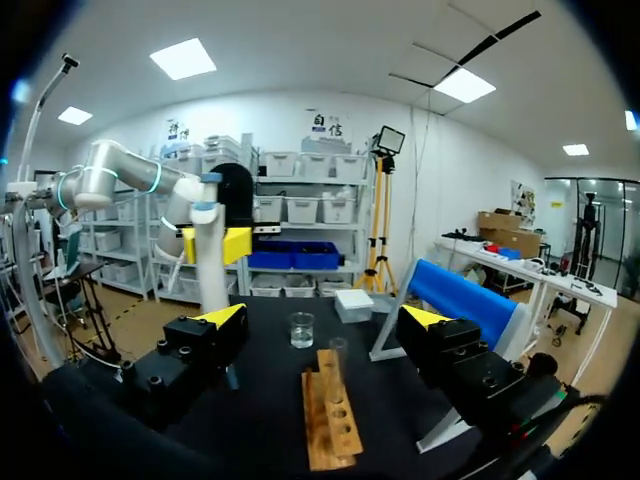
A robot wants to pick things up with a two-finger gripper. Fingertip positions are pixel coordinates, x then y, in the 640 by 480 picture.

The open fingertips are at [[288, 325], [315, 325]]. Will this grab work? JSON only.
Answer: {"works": true}

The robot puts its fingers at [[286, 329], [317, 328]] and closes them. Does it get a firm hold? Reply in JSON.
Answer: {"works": true}

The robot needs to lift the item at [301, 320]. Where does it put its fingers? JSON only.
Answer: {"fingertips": [[286, 326], [317, 326]]}

